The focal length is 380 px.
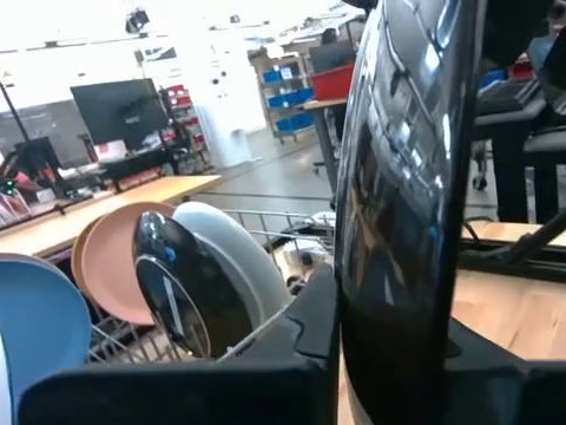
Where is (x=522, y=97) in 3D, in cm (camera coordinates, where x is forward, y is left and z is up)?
(91.9, -61.5, 29.5)

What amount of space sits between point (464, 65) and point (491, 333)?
0.480 meters

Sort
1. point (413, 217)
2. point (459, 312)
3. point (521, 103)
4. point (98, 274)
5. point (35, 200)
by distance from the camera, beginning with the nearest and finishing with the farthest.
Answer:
point (413, 217) < point (459, 312) < point (98, 274) < point (521, 103) < point (35, 200)

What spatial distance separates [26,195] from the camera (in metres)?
2.728

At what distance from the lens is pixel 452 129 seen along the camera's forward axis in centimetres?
5.8

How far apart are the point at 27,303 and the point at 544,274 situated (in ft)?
2.286

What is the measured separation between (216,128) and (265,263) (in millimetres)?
5380

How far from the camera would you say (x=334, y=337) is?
67mm

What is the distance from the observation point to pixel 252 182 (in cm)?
508.7

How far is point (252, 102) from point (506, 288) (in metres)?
5.532

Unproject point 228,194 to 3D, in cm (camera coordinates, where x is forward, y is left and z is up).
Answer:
(456.0, 62.7, 21.1)

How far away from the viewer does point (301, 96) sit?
5.574 metres

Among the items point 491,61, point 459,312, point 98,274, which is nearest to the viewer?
point 491,61

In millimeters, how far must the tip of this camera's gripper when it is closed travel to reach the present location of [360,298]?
29

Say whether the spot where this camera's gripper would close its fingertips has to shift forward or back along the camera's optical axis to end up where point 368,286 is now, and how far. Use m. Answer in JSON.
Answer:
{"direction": "back", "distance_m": 0.031}

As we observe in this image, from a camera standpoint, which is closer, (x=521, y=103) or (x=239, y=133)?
(x=521, y=103)

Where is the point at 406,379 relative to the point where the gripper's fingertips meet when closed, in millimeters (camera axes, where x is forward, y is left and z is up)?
(-43, 0, -9)

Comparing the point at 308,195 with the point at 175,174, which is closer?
the point at 175,174

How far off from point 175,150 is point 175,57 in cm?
280.4

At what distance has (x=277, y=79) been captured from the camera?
18.505 ft

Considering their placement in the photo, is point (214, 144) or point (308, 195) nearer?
point (308, 195)

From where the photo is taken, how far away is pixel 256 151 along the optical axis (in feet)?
19.312

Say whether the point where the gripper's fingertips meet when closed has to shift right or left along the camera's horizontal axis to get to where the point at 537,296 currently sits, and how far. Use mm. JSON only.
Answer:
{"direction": "right", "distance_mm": 317}

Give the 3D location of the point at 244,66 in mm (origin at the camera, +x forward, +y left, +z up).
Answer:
(5597, 538, 2096)

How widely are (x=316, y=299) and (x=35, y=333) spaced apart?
0.567m

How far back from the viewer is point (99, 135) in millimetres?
2870

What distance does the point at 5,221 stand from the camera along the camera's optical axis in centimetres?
230.1
